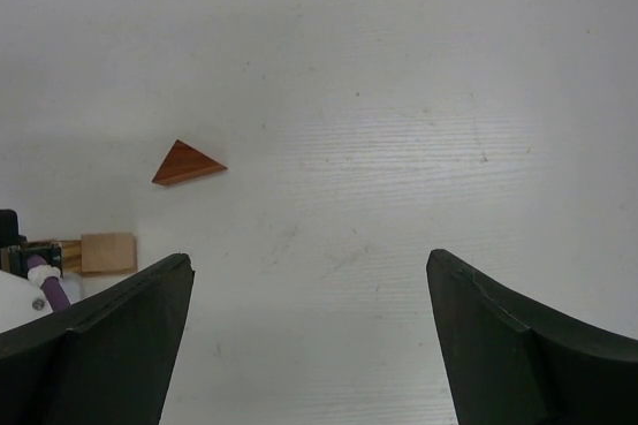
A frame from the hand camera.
How far should I advance the hand so its fingertips are level with the reddish-brown triangle? 18.3 centimetres
Should you shift left or right to be lined up with the reddish-brown triangle? left
